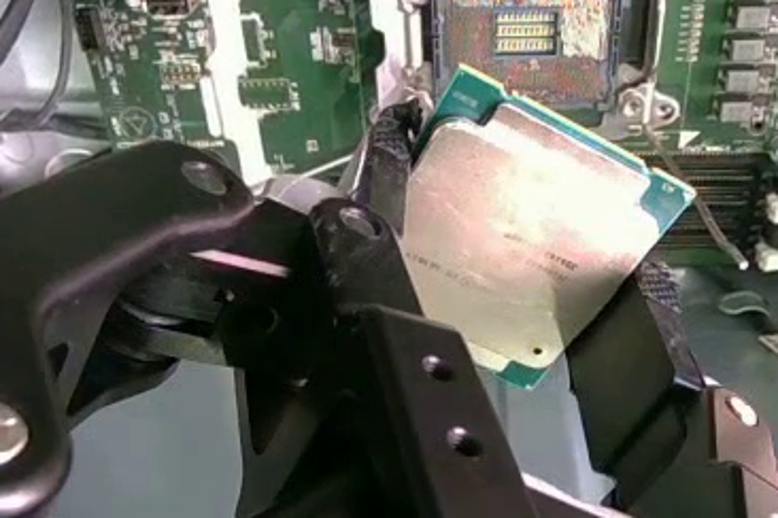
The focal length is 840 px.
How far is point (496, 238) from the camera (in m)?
0.143
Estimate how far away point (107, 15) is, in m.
0.266
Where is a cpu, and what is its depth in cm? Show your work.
Location: (521, 232)
Edge pixels: (408, 178), (615, 291)
Size in pixels = √((615 - 408)² + (291 - 178)²) = 236 px
Real size ≈ 4.1 cm
Distance = focal length · real size / size in pixels = 840 · 4.1 / 236 = 14.6 cm
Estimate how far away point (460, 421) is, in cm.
8.2
